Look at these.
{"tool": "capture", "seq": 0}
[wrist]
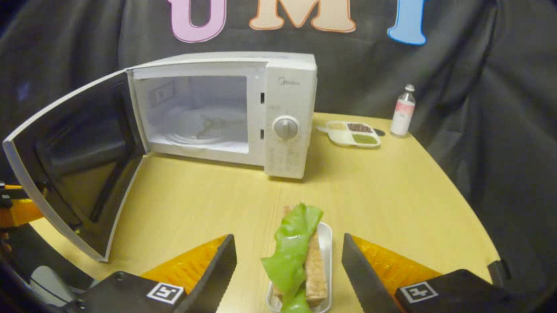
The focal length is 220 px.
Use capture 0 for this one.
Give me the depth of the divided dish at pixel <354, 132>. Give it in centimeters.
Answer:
63
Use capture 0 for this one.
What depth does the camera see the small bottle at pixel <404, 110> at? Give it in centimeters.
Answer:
59
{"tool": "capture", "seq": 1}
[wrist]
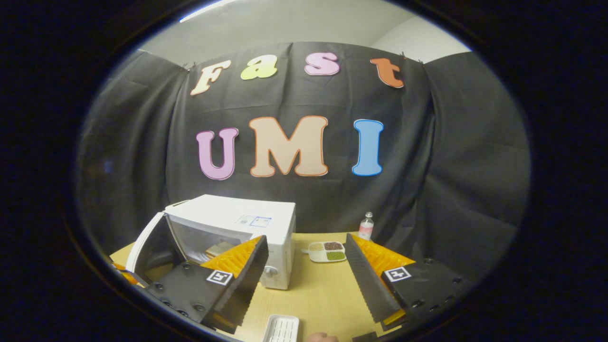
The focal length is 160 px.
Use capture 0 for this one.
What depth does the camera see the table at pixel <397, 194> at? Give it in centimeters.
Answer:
41
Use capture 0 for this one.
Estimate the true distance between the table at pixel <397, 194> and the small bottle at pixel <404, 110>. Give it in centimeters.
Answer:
35
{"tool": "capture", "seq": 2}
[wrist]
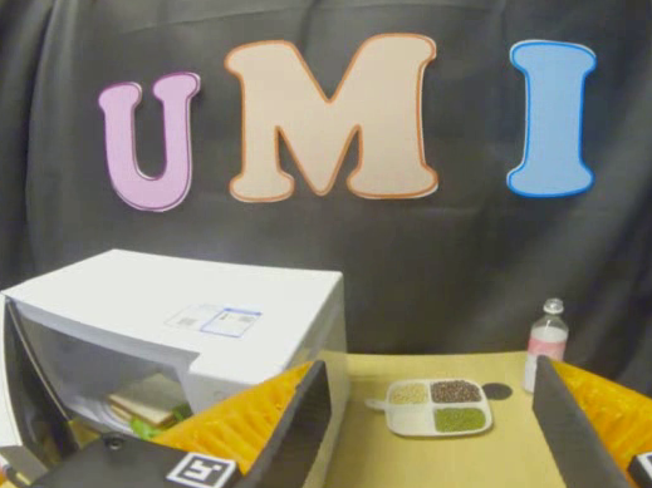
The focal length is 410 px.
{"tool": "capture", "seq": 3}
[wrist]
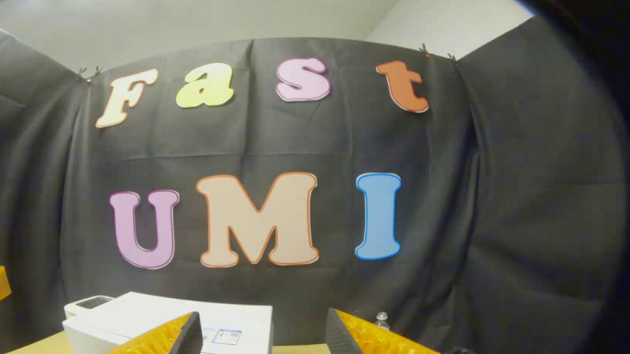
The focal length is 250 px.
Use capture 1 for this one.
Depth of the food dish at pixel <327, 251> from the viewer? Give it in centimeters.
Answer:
56
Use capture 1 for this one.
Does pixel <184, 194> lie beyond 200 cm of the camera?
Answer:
Nope
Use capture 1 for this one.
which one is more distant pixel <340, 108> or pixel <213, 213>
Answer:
pixel <340, 108>
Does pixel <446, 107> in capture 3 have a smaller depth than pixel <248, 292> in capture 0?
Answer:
Nope
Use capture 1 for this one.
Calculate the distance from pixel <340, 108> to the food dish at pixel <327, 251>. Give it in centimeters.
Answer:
74
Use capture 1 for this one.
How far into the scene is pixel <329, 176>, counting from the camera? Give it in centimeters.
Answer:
71
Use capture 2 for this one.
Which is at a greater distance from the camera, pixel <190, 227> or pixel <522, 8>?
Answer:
pixel <190, 227>
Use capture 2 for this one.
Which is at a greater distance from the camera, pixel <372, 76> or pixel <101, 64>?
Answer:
pixel <101, 64>
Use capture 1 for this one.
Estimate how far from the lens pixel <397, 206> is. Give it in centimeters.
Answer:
74
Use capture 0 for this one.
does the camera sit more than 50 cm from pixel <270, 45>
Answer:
Yep
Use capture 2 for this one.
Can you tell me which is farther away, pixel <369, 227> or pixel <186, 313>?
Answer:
pixel <369, 227>
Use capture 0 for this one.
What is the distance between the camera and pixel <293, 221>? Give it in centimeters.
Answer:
19
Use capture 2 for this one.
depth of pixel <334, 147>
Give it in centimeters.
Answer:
66
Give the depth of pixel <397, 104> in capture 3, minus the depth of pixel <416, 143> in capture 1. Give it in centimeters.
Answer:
23
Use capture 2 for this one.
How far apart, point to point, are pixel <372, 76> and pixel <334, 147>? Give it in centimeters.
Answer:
15
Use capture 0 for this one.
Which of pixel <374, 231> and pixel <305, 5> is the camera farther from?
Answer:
pixel <305, 5>
